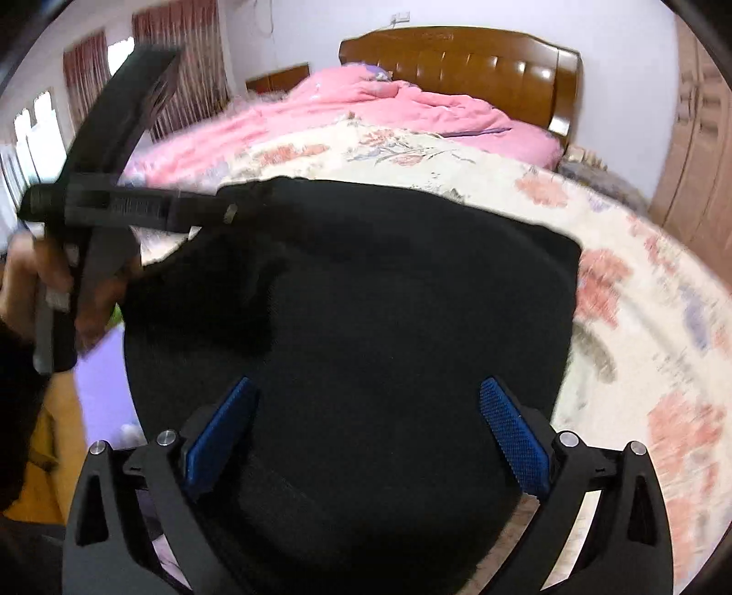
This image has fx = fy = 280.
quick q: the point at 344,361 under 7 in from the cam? Yes.
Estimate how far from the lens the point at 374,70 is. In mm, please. 1387 mm, roughly.
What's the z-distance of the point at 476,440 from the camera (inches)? The depth is 3.7 in.
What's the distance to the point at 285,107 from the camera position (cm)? I'd estimate 106.4 cm.
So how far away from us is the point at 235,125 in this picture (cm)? The depth is 95.1 cm.
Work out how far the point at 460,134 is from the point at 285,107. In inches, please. The distance is about 32.5 in.
